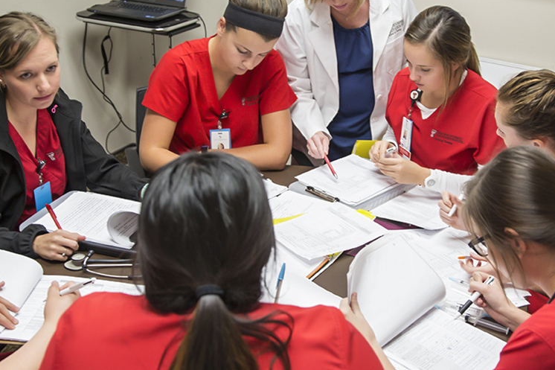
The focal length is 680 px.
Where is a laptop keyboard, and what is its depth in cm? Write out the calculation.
Location: (140, 7)
Edges: (106, 4), (174, 8)
Apparent span = sqrt((174 - 106)^2 + (8 - 4)^2) = 68 px
Actual span ≈ 31.7 cm
Depth = focal length * actual span / apparent span = 680 * 31.7 / 68 = 317.0 cm
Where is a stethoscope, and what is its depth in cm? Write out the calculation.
Location: (98, 263)
Edges: (65, 262), (141, 276)
Apparent span = sqrt((141 - 65)^2 + (276 - 262)^2) = 77 px
Actual span ≈ 17.4 cm
Depth = focal length * actual span / apparent span = 680 * 17.4 / 77 = 153.7 cm
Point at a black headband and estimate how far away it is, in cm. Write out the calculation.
Location: (254, 20)
Edges: (226, 12), (282, 30)
Apparent span = sqrt((282 - 226)^2 + (30 - 12)^2) = 59 px
Actual span ≈ 16.4 cm
Depth = focal length * actual span / apparent span = 680 * 16.4 / 59 = 189.0 cm
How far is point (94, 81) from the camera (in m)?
3.41
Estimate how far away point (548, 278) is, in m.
1.25
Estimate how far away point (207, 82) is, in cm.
204.0
